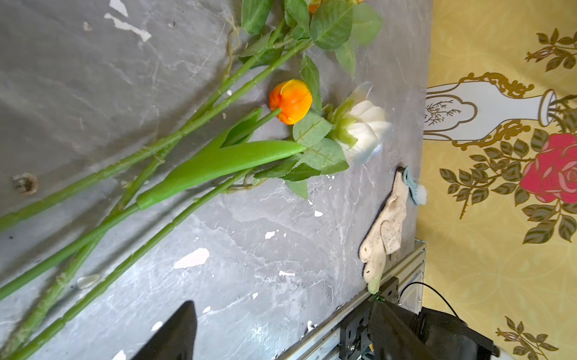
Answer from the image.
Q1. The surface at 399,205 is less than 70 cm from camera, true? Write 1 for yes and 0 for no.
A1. 1

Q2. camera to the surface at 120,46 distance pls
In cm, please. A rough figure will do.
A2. Looks like 14 cm.

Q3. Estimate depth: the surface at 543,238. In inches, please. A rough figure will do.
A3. 20 in from the camera.

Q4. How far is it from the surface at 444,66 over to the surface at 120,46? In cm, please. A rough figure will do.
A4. About 69 cm, straight-line.

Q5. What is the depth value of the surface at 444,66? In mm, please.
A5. Close to 606 mm.

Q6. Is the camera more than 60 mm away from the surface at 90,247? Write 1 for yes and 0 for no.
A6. 1

